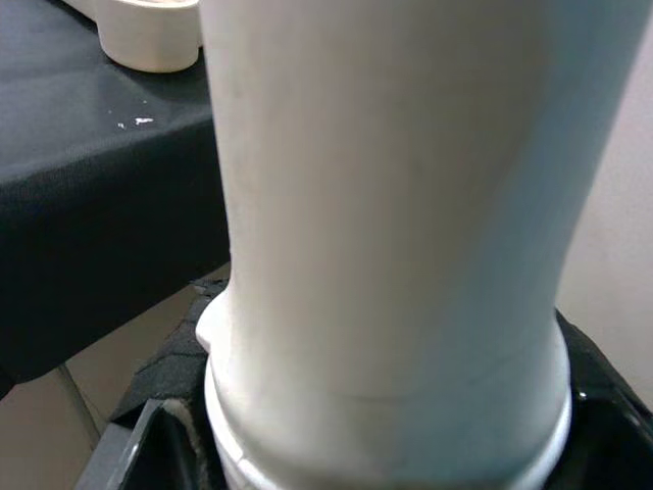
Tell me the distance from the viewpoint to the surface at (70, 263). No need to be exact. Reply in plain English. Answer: Looking through the camera, the surface at (70, 263) is about 0.20 m away.
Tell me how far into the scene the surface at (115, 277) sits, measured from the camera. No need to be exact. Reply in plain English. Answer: From the lens, the surface at (115, 277) is about 0.22 m away.
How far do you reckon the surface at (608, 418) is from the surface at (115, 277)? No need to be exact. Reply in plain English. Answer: A straight line from the surface at (608, 418) to the surface at (115, 277) would be 0.22 m long.
